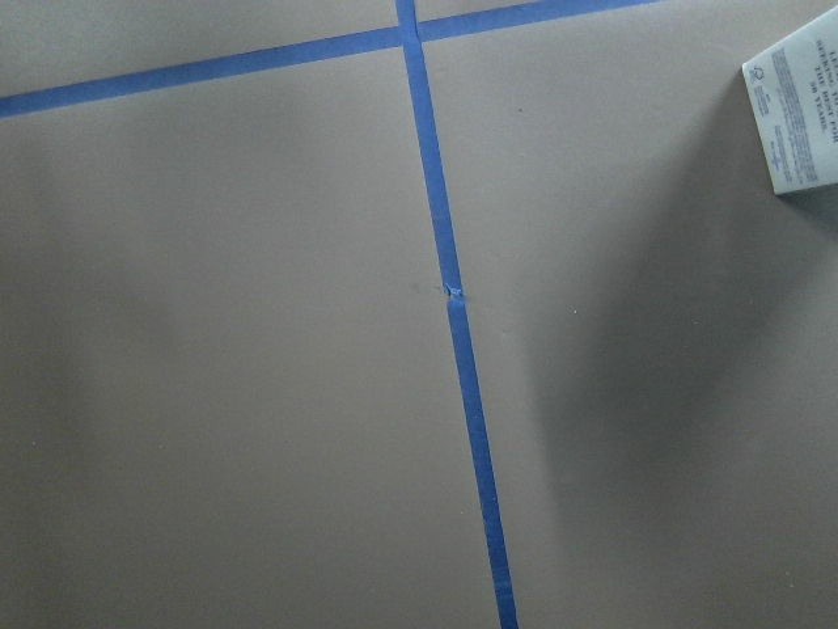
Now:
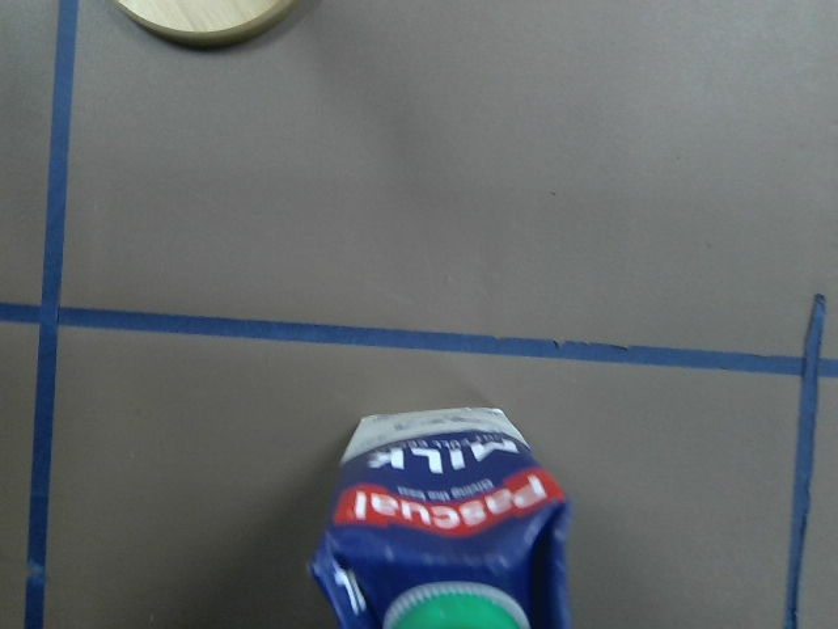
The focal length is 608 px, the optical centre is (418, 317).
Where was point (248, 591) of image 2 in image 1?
[664, 266]
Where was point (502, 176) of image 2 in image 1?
out of view
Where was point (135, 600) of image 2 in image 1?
[556, 302]
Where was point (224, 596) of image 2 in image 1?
[642, 276]
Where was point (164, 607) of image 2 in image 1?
[586, 301]
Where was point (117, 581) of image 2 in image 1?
[534, 287]
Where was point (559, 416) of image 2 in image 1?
out of view
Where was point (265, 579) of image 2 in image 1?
[678, 250]
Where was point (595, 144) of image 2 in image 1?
out of view
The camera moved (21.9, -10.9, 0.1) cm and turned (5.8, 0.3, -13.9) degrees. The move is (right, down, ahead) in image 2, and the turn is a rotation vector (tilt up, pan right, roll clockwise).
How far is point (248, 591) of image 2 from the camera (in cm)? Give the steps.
Match in image 1: (664, 266)
Lens distortion: small
Without the rotation = (664, 266) rotated by (-5.8, -0.3, 13.9) degrees = (658, 387)
Shift in x = 658 - 248 = 410 px
Pixels from centre = 658 - 418 = 240 px
Depth = (focal length * move right - pixels from centre * move ahead) / shift = (608 * 21.9 - 240 * 0.1) / 410 = (13315.2 - 24) / 410 = 13291.2 / 410 = 32.4 cm
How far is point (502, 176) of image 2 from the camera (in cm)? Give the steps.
Match in image 1: out of view, so can't triangulate
Depth by eye ≈ 32.2 cm
